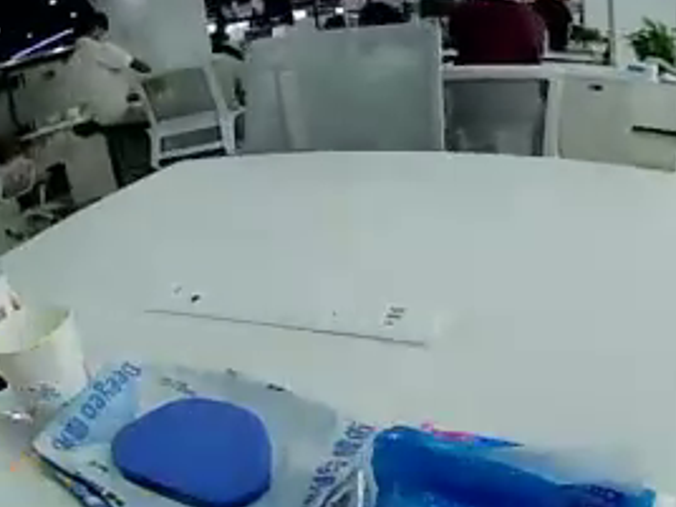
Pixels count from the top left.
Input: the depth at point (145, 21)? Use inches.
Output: 187.9 inches.
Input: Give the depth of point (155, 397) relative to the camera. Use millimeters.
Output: 349 millimeters.
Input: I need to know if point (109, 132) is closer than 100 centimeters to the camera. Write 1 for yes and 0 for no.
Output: 0
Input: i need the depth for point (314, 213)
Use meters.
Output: 0.722 meters.
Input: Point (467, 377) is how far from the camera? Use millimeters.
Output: 358 millimeters.
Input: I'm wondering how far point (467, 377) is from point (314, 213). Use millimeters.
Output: 409 millimeters.
